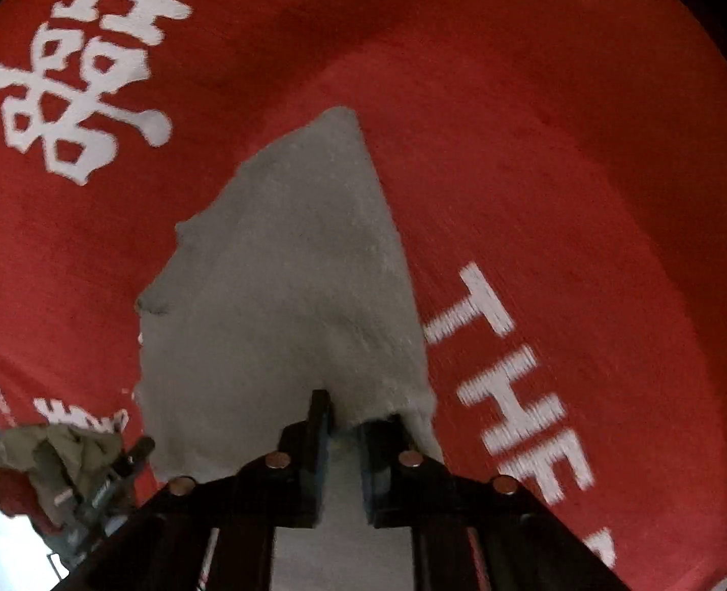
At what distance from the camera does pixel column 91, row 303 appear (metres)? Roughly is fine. ~0.28 m
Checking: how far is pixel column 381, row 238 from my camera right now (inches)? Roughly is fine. ~6 in
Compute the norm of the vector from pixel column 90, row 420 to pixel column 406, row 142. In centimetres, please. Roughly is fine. ~93 cm
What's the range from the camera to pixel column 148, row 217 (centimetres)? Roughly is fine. ~23 cm
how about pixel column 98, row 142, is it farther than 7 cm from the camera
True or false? True
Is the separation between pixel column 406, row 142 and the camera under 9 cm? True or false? False
